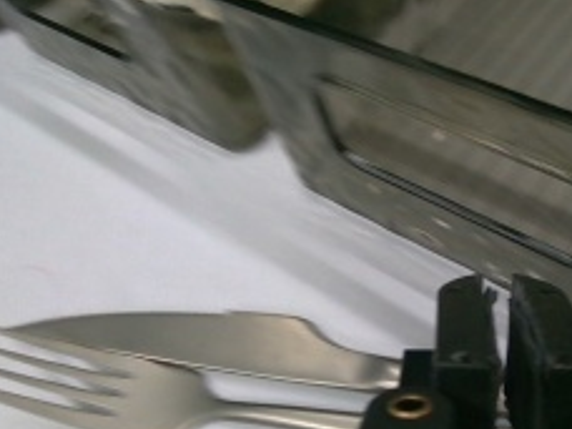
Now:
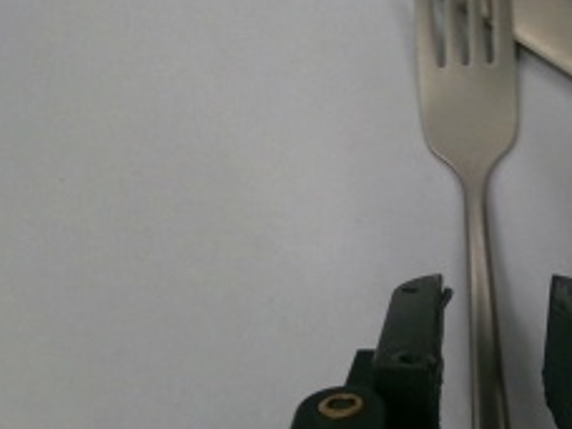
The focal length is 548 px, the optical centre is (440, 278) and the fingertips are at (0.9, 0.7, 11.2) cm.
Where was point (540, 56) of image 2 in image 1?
[185, 363]
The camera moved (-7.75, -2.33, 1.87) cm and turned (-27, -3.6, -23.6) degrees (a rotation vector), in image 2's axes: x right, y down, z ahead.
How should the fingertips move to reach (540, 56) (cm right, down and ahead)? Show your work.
Match in image 1: (185, 363)
Lens distortion: small
With the camera's turn undone = (185, 363) rotated by (27, 3.6, 23.6) degrees = (248, -5)
Shift in x = 248 - 540 = -292 px
Pixels from centre = 248 - 440 = -192 px
Depth = (focal length · move right - pixels from centre · move ahead) / shift = (548 · (-7.75) - (-192) · 1.87) / (-292) = (-4247 - (-359.04)) / (-292) = -3887.96 / (-292) = 13.3 cm
Right of the camera = (x - centre x) · depth / focal length = (540 - 440) · 13.3 / 548 = 2.4 cm
Down from the camera = (y - centre y) · depth / focal length = (56 - 278) · 13.3 / 548 = -5.4 cm
Offset = (right, down, depth) - fingertips = (2.4, -5.4, 13.3) - (0.9, 0.7, 11.2) = (1.5, -6.1, 2.1) cm
Would the fingertips close on that exact spot? no
